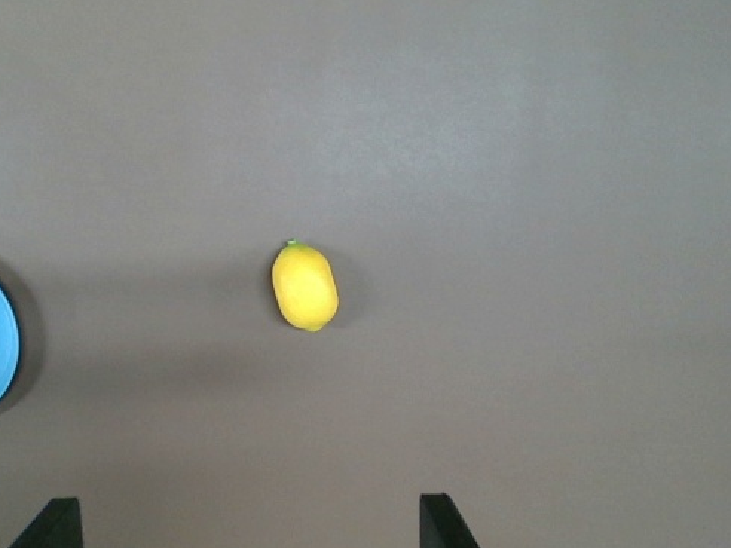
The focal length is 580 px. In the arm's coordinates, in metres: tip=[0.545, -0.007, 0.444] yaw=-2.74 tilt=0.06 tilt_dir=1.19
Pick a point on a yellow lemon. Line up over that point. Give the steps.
Yellow lemon: pixel (305, 287)
Spot straight below the gripper: (291, 291)
Offset right in the image ≈ 0.013 m
Offset up in the image ≈ 0.004 m
Image right, in the arm's axes = (cos(yaw), sin(yaw)) = (cos(-2.74), sin(-2.74)) = (-0.920, -0.391)
Image up, in the arm's axes = (-sin(yaw), cos(yaw)) = (0.391, -0.920)
Move = offset right × image right + offset up × image up = 0.013 × (-0.920, -0.391) + 0.004 × (0.391, -0.920) = (-0.010, -0.009) m
Goal = tip + move = (0.545, -0.007) + (-0.010, -0.009) = (0.535, -0.016) m
Distance to move = √((-0.010)² + (-0.009)²) = 0.013 m
Lined up already (within 0.02 m)? 0.013 < 0.02, so yes
